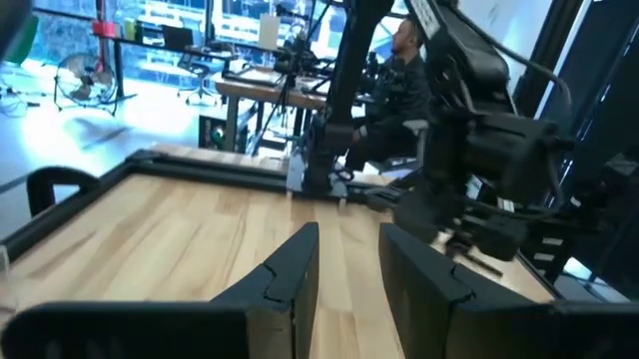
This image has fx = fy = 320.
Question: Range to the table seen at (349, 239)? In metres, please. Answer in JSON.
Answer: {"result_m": 0.54}

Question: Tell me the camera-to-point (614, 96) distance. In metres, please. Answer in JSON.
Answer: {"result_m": 2.06}

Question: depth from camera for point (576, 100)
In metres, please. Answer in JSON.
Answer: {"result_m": 2.33}

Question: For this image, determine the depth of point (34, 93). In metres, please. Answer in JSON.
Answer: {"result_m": 3.36}

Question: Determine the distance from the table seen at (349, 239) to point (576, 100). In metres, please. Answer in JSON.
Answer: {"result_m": 2.64}

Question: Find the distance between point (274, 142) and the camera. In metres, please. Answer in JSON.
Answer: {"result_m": 2.76}

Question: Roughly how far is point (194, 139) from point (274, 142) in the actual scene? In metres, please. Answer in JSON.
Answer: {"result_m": 1.00}

